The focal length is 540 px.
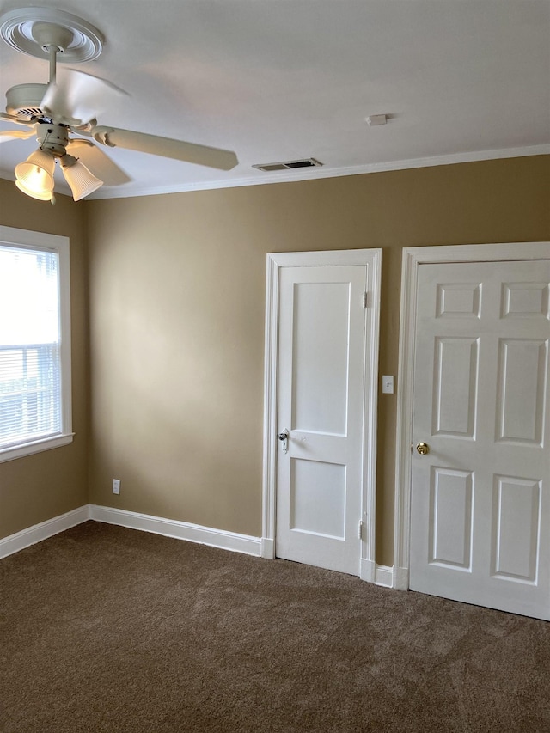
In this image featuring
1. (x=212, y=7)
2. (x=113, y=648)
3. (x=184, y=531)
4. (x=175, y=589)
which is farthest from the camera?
(x=184, y=531)

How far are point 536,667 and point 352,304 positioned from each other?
2.13m

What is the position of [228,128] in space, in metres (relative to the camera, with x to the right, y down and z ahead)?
(-0.23, -1.15, 2.63)

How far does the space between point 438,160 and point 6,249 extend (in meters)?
2.80

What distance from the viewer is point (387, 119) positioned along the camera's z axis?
2486mm

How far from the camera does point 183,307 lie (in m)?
3.95

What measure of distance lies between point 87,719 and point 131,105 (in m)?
2.59

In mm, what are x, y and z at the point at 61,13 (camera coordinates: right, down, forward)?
(-644, -1065, 1642)

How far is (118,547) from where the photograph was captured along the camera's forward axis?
3904 mm

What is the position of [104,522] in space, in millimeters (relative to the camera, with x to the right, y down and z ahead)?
(-1374, 1253, 4387)

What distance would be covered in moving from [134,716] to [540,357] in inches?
103

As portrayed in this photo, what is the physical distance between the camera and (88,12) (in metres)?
1.65

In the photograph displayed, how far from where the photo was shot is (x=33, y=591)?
327cm

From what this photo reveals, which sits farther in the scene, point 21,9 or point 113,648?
point 113,648

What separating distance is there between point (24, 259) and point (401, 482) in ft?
9.61

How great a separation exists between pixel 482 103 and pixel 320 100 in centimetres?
68

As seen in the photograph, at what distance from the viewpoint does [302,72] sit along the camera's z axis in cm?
201

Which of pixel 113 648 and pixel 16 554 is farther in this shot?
pixel 16 554

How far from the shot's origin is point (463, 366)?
123 inches

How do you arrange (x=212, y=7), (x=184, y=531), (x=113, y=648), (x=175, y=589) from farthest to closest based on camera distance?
(x=184, y=531)
(x=175, y=589)
(x=113, y=648)
(x=212, y=7)

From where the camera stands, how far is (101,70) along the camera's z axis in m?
2.02

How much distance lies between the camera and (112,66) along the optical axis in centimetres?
199

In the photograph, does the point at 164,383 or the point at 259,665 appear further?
the point at 164,383
